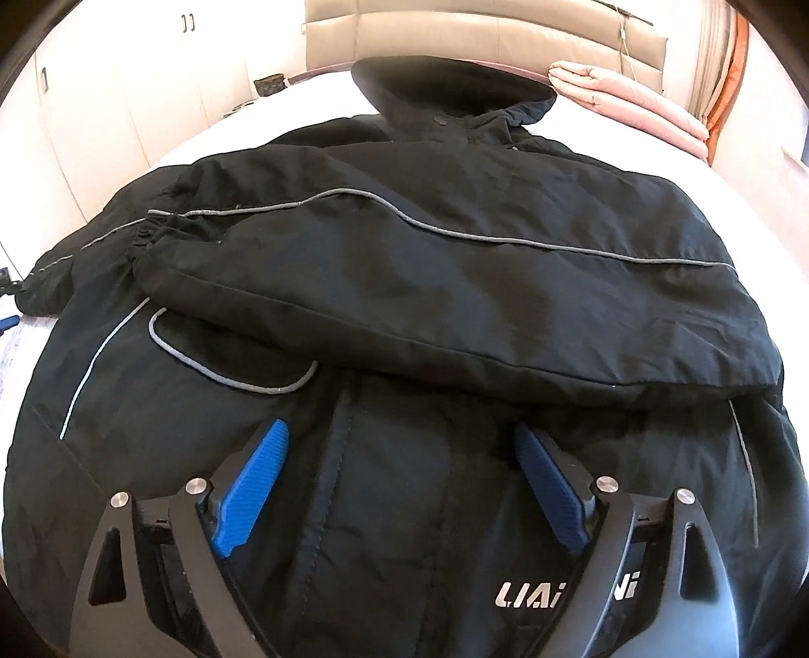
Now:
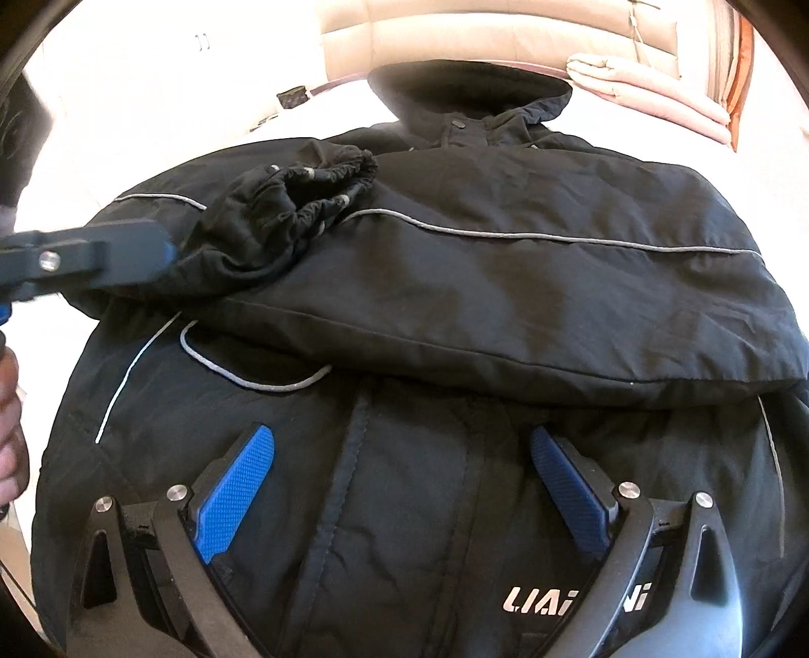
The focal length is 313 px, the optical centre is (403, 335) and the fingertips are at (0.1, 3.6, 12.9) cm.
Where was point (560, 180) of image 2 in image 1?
[542, 185]
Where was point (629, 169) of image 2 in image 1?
[608, 178]
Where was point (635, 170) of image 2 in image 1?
[615, 180]
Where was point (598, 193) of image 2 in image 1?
[578, 201]
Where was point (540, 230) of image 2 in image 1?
[522, 235]
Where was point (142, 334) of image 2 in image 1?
[108, 323]
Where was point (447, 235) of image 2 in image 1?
[432, 233]
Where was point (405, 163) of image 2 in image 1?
[389, 156]
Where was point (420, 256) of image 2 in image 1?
[407, 254]
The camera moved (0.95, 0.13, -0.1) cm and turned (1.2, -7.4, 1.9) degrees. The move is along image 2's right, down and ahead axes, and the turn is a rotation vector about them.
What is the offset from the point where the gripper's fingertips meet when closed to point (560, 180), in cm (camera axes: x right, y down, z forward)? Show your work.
In image 1: (542, 185)
Lens distortion: too large to triangulate
Depth by eye ≈ 15.9 cm
Right of the camera ≈ 9.8 cm
Down from the camera ≈ -9.7 cm
From the fingertips = (right, down, depth) − fingertips = (9.8, -9.7, 15.9) − (0.1, 3.6, 12.9) = (9.7, -13.3, 3.0) cm
Between the fingers? no
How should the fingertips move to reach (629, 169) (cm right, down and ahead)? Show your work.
In image 1: (608, 178)
Lens distortion: too large to triangulate
Depth by eye ≈ 15.9 cm
Right of the camera ≈ 16.5 cm
Down from the camera ≈ -12.2 cm
From the fingertips = (right, down, depth) − fingertips = (16.5, -12.2, 15.9) − (0.1, 3.6, 12.9) = (16.4, -15.8, 3.0) cm
Between the fingers? no
